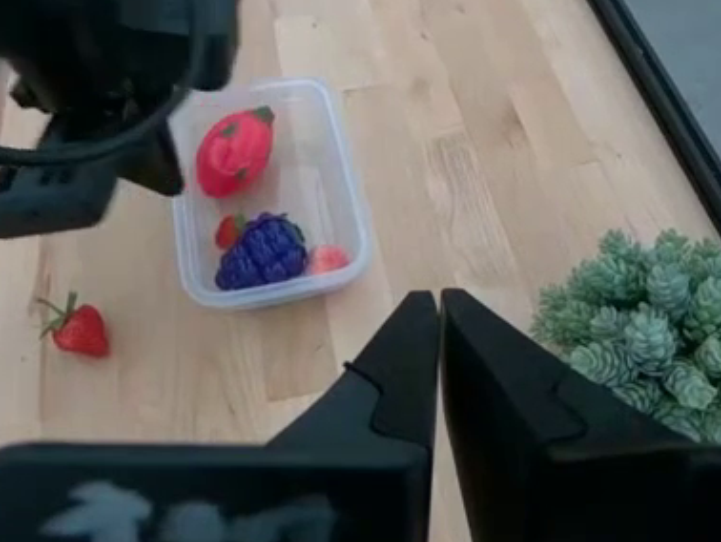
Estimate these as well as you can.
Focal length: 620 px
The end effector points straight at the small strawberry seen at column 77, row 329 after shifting 19.8 centimeters left and 15.1 centimeters down.
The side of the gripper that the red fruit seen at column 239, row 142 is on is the left.
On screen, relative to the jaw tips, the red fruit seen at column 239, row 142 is higher.
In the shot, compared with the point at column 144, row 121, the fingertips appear lower.
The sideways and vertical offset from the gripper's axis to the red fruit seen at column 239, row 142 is 10.8 centimeters left and 5.5 centimeters down.
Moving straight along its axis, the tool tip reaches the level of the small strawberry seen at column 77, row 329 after 24.1 centimeters.
